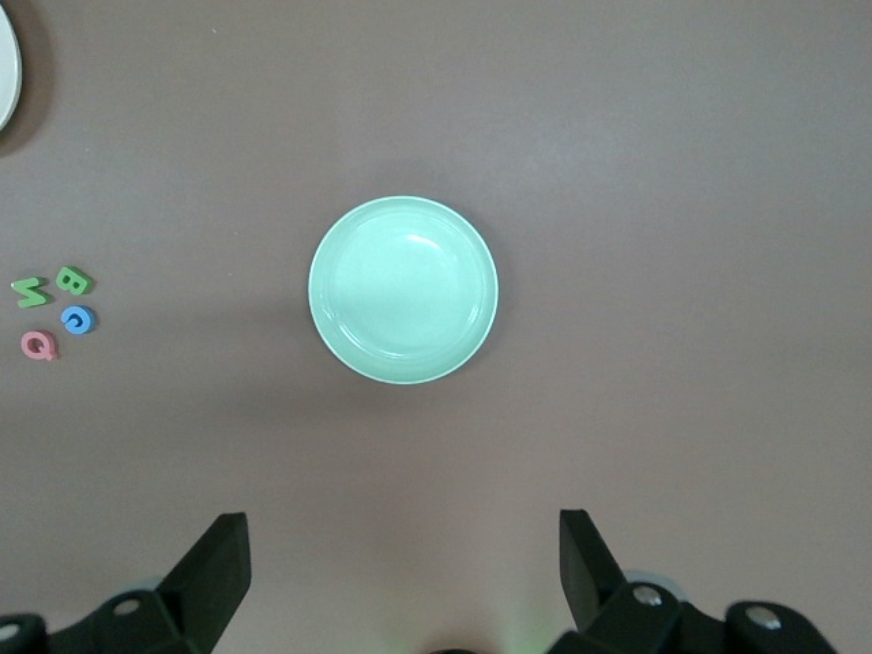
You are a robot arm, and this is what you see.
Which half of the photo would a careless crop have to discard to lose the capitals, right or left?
left
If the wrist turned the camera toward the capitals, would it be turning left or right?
left
